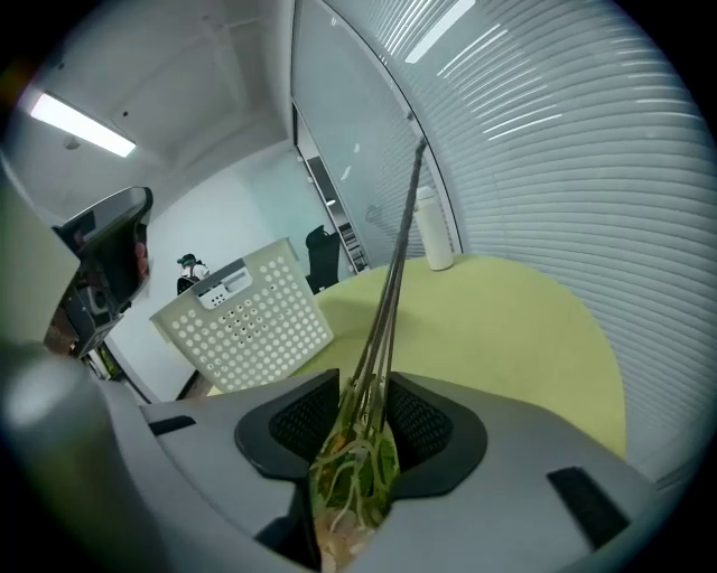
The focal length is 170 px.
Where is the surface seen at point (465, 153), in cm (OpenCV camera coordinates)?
(28.7, -37.1, 35.1)

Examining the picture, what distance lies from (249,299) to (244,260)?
0.06 metres

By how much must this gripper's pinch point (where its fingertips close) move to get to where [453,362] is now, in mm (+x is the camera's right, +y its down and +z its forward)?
(117, 37, 72)

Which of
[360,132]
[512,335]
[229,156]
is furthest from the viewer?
[229,156]

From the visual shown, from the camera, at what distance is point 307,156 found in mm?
1957

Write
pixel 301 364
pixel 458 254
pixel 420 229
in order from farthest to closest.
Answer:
1. pixel 458 254
2. pixel 420 229
3. pixel 301 364

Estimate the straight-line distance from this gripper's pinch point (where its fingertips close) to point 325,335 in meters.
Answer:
0.22

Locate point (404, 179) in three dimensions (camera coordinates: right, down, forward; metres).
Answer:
(0.178, -0.447, 0.616)

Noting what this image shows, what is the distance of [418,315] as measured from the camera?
0.969 ft

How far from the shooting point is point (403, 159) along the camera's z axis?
1.810 ft

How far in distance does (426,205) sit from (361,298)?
0.961 feet

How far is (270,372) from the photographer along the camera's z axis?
0.26 metres

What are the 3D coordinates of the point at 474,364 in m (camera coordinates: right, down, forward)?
(0.128, 0.087, 0.162)

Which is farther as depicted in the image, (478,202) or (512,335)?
(478,202)

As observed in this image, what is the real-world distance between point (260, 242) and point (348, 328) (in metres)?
2.26

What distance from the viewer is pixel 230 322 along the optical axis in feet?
0.69

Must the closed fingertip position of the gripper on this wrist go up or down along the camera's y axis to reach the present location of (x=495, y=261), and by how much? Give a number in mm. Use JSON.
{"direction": "up", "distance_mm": 115}

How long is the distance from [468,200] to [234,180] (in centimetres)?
268.8

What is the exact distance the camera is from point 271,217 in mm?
2007

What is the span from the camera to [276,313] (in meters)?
0.26

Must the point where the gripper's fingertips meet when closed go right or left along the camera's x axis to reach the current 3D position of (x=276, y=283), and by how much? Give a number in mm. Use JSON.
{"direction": "left", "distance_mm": 129}

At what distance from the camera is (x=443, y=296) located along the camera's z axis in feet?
1.02

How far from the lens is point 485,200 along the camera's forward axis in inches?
15.15

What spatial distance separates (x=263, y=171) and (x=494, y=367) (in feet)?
9.11

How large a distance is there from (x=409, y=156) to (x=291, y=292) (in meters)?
0.63

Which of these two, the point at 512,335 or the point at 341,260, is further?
the point at 341,260
